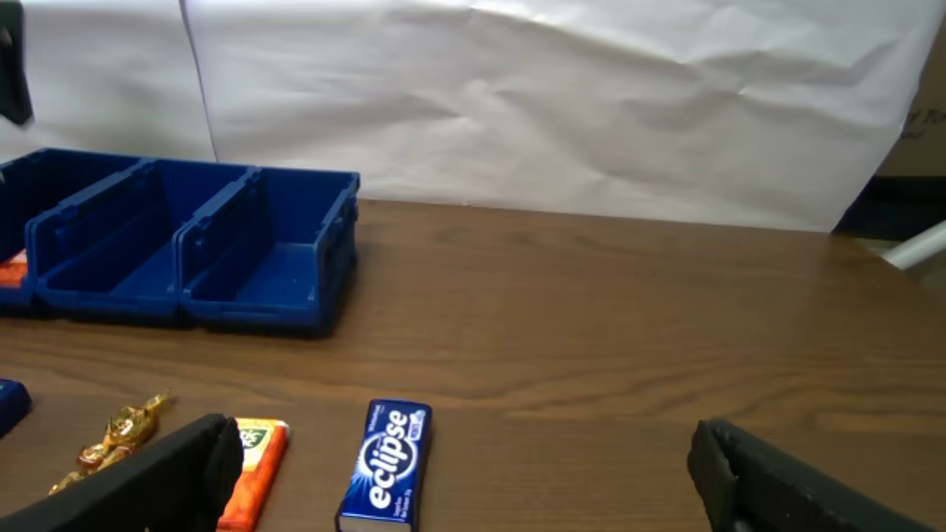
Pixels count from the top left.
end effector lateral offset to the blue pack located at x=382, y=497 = Left by 1.8 inches.
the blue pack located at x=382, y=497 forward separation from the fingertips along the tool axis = 3.2 inches.
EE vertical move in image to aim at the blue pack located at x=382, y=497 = Down.
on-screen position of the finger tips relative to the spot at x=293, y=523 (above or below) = Above.
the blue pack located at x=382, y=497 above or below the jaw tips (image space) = Below.
